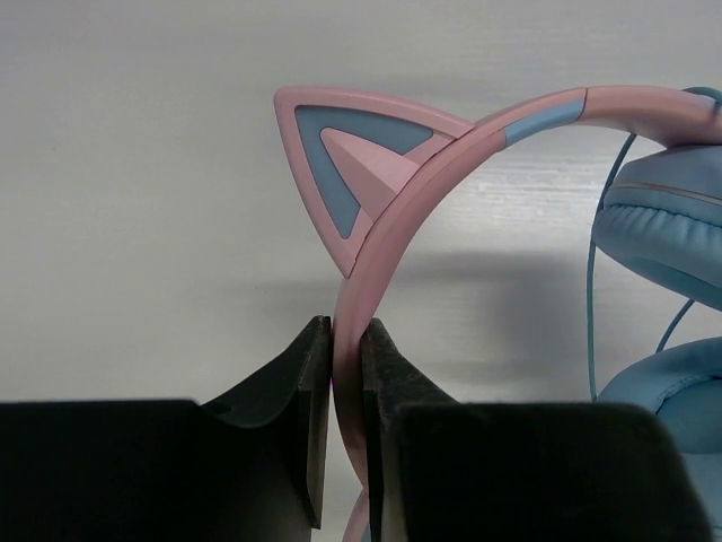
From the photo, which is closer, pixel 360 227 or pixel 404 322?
pixel 360 227

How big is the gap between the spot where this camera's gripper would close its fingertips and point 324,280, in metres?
0.135

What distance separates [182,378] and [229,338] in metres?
0.042

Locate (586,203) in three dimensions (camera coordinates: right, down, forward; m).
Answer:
(0.136, -0.045, 0.268)

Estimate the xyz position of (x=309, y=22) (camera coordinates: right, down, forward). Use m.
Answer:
(-0.036, -0.170, 0.292)

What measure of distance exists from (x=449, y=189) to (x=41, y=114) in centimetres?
32.7

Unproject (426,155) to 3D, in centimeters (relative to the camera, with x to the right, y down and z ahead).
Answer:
(1.7, -3.3, 11.8)

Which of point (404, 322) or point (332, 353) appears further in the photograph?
point (404, 322)

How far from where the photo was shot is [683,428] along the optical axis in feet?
0.485

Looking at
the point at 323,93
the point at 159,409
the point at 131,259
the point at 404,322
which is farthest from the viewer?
the point at 131,259

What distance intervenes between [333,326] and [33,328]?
280 mm

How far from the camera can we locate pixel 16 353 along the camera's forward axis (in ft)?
0.989

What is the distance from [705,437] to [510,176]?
0.175m

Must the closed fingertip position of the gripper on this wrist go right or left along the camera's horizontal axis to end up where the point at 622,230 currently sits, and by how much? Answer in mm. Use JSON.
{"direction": "right", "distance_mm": 86}

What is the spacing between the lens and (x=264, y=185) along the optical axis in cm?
28.9

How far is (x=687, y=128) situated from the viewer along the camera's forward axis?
0.406 feet

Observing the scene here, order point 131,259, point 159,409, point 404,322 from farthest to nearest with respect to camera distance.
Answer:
1. point 131,259
2. point 404,322
3. point 159,409

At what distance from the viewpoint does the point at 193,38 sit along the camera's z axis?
11.79 inches

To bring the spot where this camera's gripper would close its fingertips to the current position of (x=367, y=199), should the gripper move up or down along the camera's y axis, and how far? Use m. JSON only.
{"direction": "up", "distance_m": 0.037}

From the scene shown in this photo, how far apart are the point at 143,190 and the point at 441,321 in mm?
217

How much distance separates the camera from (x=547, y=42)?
27.5cm

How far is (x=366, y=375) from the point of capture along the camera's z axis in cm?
9.5

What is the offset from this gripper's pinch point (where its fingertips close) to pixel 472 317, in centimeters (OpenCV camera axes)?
(7.2, 0.9, 12.2)

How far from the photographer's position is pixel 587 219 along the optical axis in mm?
268

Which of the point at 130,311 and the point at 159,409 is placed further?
the point at 130,311

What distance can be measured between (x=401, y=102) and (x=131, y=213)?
9.77 inches

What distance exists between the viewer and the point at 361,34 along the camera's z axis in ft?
0.944
